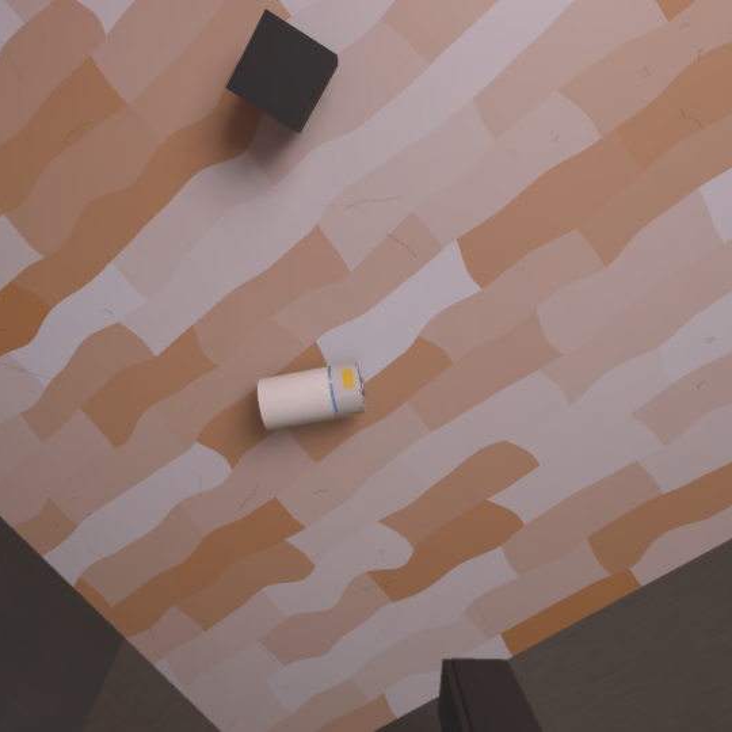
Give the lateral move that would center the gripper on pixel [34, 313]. left 12.4cm
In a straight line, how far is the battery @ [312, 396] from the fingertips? 21.0cm
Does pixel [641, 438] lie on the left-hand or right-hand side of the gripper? right
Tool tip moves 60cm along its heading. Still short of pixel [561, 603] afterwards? no
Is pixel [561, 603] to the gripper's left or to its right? right
